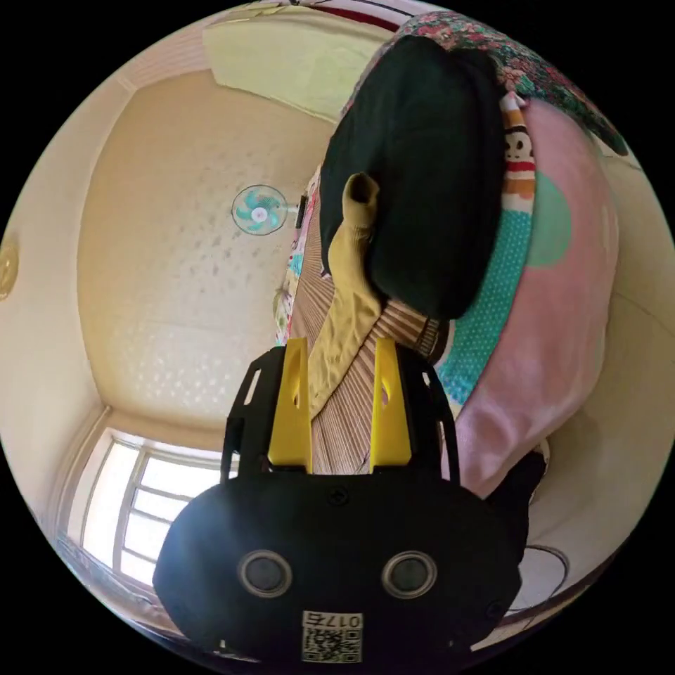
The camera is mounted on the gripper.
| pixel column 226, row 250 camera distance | 50.8 in |
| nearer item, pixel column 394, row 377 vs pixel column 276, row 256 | Pixel column 394, row 377 |
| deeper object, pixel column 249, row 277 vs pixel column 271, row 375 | Pixel column 249, row 277 |
